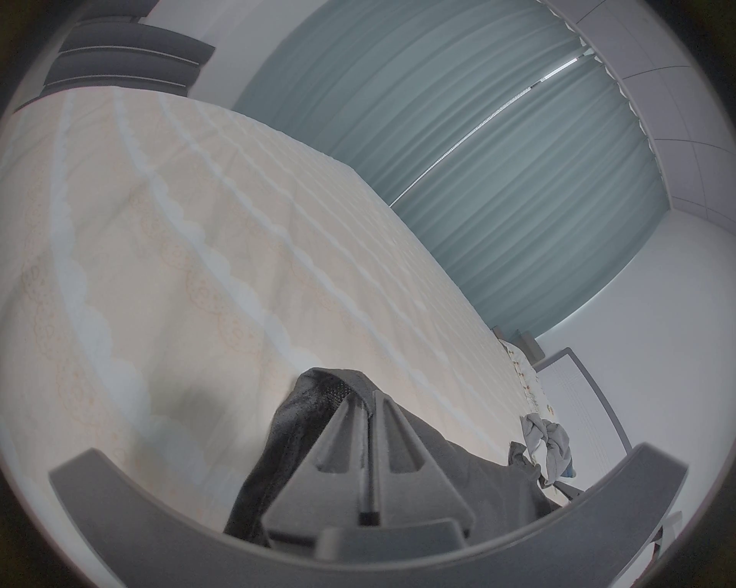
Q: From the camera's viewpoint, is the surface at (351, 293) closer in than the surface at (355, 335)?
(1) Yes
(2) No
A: 2
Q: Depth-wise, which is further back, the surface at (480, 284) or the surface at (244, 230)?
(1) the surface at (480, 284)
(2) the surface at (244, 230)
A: 1
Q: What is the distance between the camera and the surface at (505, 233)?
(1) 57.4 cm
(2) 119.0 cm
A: 2
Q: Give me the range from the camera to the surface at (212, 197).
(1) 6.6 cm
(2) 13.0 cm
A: 2
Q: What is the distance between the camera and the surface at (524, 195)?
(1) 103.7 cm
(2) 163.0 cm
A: 1
